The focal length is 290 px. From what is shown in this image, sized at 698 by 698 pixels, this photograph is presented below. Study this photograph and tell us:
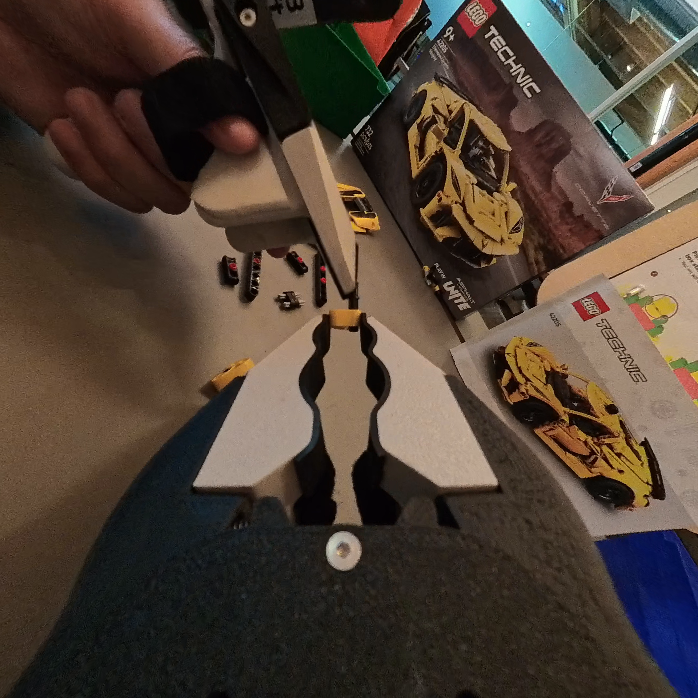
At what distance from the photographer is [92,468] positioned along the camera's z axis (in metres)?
0.124

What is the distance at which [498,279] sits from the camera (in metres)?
0.446

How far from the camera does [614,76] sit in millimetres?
3392

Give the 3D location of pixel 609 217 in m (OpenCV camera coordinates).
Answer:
(0.325, -0.163, 0.365)

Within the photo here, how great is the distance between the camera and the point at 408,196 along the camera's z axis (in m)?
0.499

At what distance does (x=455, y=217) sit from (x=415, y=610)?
1.682 ft

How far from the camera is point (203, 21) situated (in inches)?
5.54

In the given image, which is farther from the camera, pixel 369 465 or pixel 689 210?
pixel 689 210

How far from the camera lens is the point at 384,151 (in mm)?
506

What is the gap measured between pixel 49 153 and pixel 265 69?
117mm

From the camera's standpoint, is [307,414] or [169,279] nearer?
[307,414]

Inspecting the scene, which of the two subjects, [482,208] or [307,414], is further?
[482,208]

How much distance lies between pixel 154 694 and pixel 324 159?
0.146 meters

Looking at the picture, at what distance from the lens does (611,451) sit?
1.078 feet

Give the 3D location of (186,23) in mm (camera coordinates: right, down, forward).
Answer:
(-77, -154, 139)

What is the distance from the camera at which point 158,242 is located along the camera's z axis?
7.60 inches

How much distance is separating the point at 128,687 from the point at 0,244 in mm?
192
